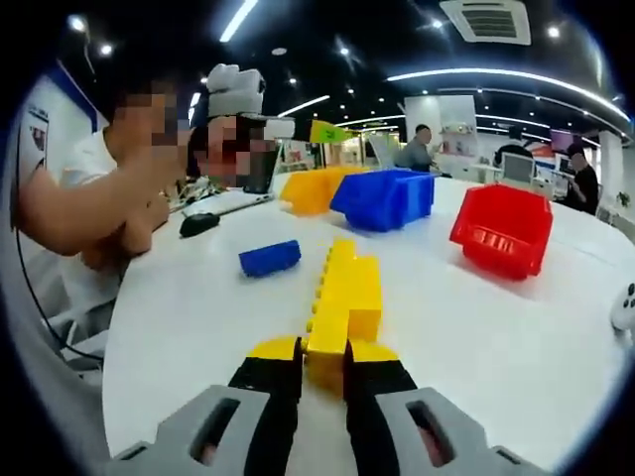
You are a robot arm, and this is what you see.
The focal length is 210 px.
[INFO] distance from camera to point x=434, y=115: 3649 mm
[INFO] distance from camera to point x=176, y=227: 465 mm
[INFO] distance from camera to point x=385, y=307: 158 mm
[INFO] distance from camera to point x=345, y=276: 148 mm
[INFO] distance from camera to point x=200, y=240: 345 mm
[INFO] distance from camera to point x=384, y=79: 3223 mm
[INFO] point x=470, y=252 camera distance: 195 mm
[INFO] line length point x=434, y=115 to point x=345, y=276: 5187 mm
